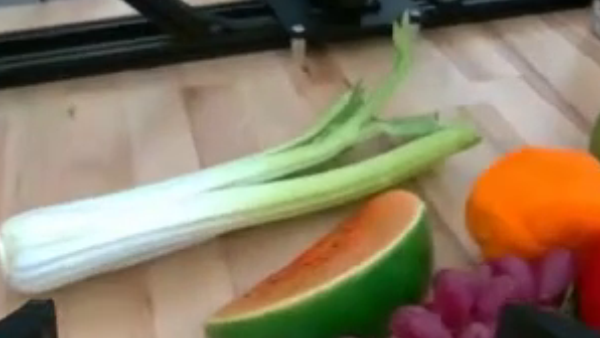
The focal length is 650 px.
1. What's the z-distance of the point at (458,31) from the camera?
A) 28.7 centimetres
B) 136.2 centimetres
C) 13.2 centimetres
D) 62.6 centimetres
D
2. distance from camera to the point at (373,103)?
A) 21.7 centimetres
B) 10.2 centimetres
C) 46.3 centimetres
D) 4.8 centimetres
C
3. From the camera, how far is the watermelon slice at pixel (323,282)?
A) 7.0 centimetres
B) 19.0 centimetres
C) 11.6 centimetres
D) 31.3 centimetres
D
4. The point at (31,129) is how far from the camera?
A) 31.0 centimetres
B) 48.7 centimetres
B
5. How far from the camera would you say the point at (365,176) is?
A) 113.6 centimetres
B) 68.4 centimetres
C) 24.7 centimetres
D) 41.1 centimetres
D
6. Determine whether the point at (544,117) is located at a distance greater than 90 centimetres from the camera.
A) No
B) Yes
A
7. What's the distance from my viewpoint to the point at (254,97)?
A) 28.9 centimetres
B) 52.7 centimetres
B
